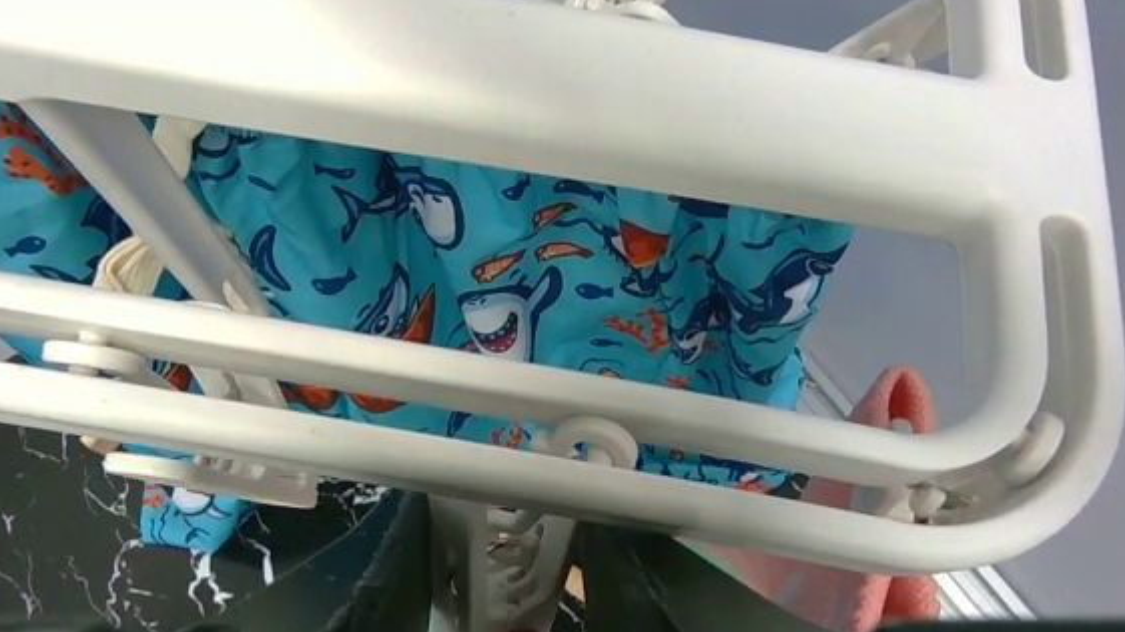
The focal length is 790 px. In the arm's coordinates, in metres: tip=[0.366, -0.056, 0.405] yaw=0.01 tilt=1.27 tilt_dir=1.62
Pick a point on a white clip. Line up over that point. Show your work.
White clip: pixel (492, 590)
Spot straight below the gripper: (505, 490)
Gap right in the picture: about -0.001 m
Gap up in the picture: about -0.020 m
Picture right, in the arm's axes = (cos(yaw), sin(yaw)) = (cos(0.01), sin(0.01)) = (1.000, 0.010)
Picture up, in the arm's axes = (-sin(yaw), cos(yaw)) = (-0.010, 1.000)
Move = gap right * picture right + gap up * picture up = -0.001 * (1.000, 0.010) + (-0.020) * (-0.010, 1.000) = (-0.001, -0.020) m
Goal = tip + move = (0.366, -0.056) + (-0.001, -0.020) = (0.365, -0.076) m
Length of the move = sqrt((-0.001)^2 + (-0.020)^2) = 0.02002 m
Lined up before moving (within 0.02 m)? 0.02002 >= 0.02, so no
